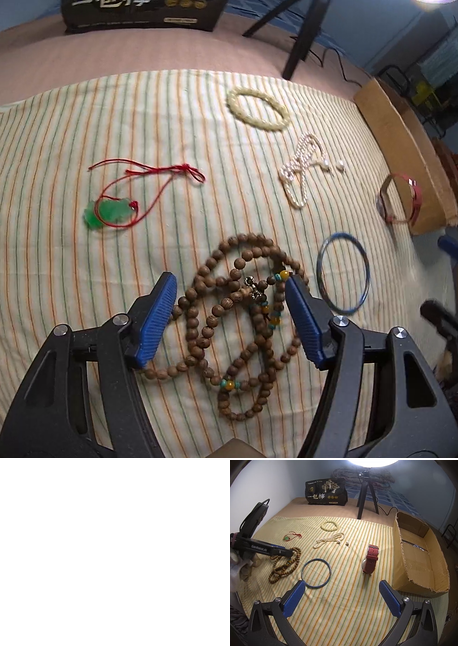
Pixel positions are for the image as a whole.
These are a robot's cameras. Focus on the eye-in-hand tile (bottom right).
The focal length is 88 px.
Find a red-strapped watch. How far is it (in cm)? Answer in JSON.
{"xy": [370, 560], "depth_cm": 14.2}
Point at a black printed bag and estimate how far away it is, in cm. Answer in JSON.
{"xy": [327, 492], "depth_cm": 35.5}
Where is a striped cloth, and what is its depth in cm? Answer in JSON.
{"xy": [344, 610], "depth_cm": 13.6}
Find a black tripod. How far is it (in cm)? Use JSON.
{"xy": [363, 493], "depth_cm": 26.0}
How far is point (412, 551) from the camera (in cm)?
20.0
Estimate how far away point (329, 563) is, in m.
0.195
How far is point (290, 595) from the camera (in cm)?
7.0
